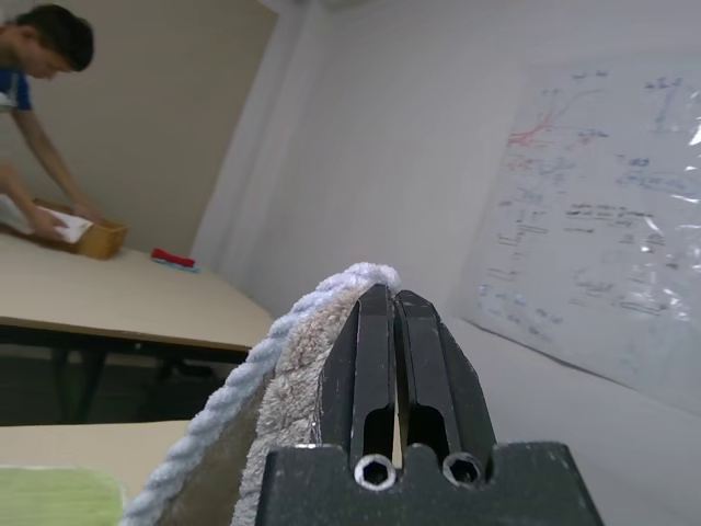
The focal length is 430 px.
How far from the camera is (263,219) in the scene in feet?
7.548

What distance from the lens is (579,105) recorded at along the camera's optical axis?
1190 millimetres

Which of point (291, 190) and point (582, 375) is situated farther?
point (291, 190)

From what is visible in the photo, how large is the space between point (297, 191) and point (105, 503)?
5.708 ft

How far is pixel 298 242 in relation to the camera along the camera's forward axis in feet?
6.563

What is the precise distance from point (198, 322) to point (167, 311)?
0.099 meters

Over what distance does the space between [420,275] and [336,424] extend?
4.618ft

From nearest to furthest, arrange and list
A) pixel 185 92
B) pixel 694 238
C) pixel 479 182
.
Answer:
pixel 694 238 < pixel 479 182 < pixel 185 92

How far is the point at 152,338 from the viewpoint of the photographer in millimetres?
1072

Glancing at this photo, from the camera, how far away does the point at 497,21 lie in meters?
1.456

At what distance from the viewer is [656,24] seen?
109.7cm

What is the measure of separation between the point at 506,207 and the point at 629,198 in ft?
1.050

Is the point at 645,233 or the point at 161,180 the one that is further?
the point at 161,180

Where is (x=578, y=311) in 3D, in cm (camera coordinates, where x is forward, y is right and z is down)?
(107.0, 59.0, 12.9)

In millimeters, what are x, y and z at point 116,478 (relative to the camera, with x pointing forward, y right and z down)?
(559, -300, 288)

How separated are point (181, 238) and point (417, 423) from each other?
7.558 feet

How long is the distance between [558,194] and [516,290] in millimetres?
289

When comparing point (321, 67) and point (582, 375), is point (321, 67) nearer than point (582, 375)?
No

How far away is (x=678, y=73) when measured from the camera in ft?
3.390

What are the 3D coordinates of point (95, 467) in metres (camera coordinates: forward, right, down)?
(0.568, -0.333, 0.278)

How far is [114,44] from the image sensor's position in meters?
1.851

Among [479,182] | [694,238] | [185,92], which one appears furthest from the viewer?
[185,92]

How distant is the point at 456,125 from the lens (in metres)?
1.490
